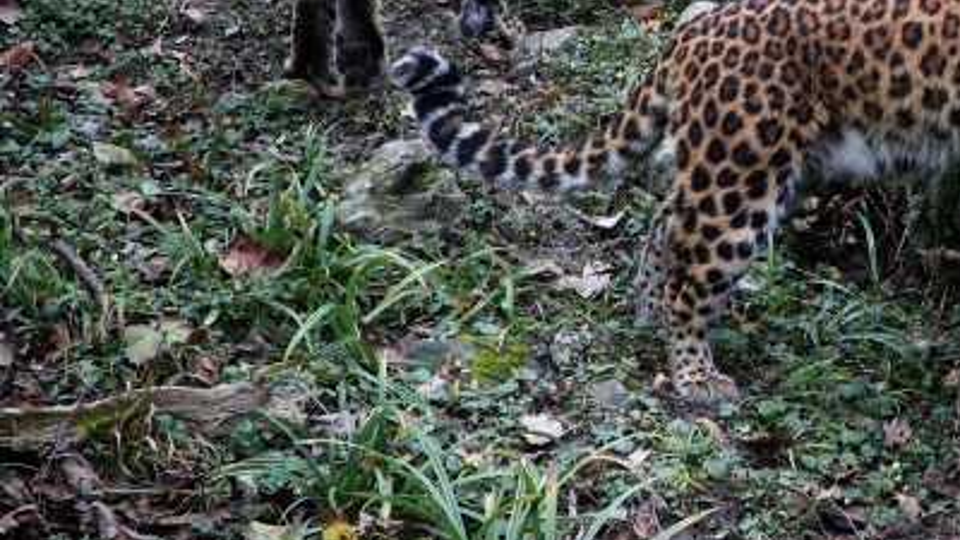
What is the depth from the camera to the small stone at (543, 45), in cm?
1901.6
